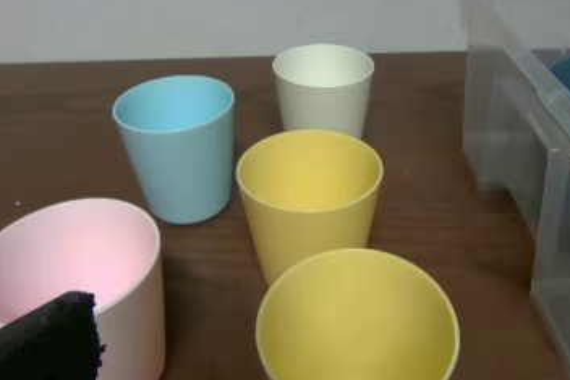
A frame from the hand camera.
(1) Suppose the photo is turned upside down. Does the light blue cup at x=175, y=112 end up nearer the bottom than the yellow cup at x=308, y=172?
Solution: yes
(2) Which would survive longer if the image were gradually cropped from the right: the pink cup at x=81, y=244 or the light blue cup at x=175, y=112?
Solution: the pink cup
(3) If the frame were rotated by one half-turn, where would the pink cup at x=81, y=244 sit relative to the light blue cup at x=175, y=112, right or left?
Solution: right
